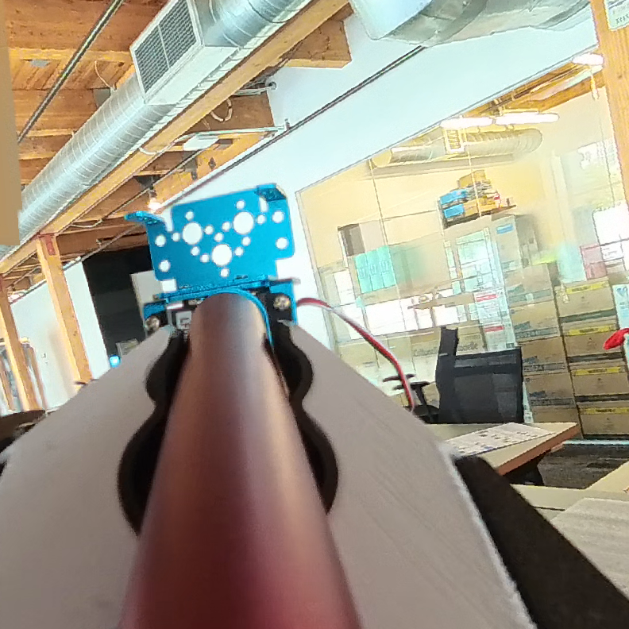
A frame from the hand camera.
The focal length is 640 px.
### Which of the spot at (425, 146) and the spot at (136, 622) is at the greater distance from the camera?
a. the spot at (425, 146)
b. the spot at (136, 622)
a

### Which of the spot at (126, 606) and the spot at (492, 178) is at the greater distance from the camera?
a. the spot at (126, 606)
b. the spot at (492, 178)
b

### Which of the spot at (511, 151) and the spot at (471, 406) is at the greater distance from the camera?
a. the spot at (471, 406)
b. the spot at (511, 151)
b

